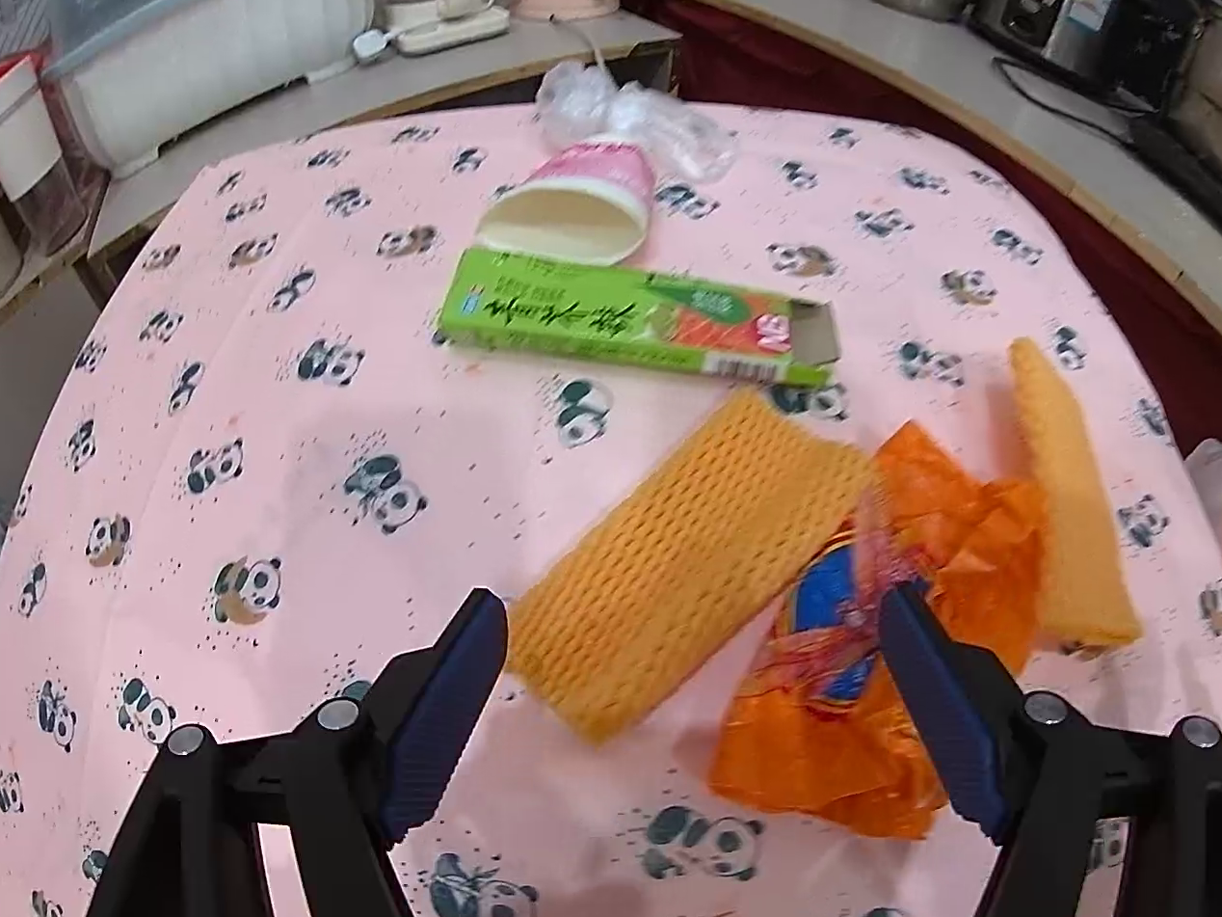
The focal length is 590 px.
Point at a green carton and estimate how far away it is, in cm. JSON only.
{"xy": [625, 315], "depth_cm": 24.0}
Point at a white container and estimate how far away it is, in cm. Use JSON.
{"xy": [266, 11], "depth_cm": 36.7}
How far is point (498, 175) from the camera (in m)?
0.335
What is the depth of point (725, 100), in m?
0.720
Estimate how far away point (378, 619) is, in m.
0.178
